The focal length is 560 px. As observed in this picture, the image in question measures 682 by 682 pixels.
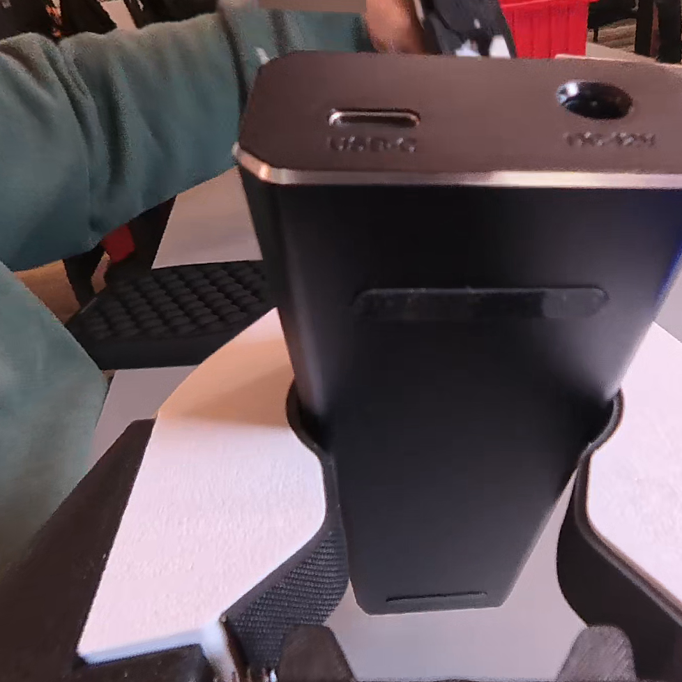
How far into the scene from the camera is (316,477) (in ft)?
0.269

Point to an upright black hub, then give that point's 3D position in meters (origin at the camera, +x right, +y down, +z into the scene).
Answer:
(460, 319), at (0.016, -0.003, 0.070)

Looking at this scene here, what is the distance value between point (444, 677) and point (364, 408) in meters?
0.184

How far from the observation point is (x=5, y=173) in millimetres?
464

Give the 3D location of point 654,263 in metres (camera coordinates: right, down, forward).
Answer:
(0.037, -0.009, 0.060)

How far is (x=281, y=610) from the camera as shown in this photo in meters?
0.071

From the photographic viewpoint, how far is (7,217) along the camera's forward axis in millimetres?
474

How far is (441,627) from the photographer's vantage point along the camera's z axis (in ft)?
0.746

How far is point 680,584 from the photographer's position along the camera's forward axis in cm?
5.9

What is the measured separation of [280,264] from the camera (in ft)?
0.218

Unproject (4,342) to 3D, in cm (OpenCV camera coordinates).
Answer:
(-18.0, 0.1, 36.2)

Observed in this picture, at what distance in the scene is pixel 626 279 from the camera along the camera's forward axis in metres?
0.063
